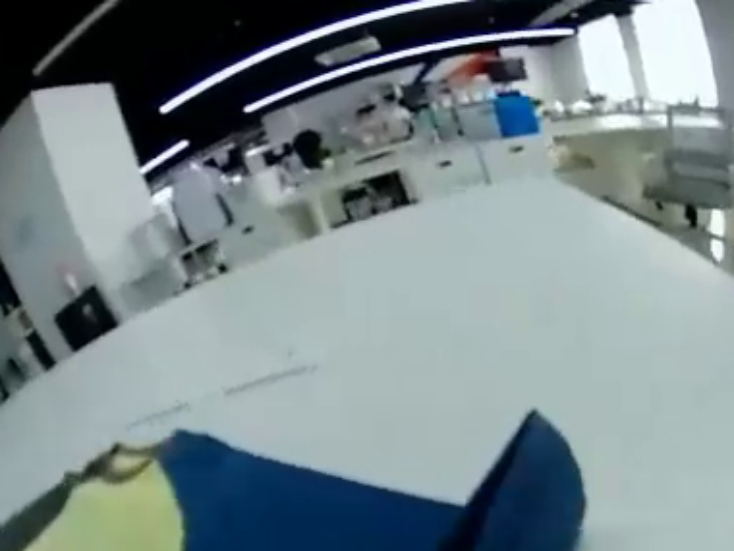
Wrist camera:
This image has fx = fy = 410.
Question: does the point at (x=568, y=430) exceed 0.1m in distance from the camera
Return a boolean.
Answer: true

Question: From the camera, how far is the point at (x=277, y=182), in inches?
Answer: approximately 101.4in

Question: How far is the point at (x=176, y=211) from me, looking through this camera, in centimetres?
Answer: approximately 235.9cm

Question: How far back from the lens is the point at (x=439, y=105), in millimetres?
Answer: approximately 5556mm

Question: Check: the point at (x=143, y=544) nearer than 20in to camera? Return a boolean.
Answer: true

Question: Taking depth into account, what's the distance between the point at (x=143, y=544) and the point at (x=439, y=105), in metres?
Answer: approximately 6.098m

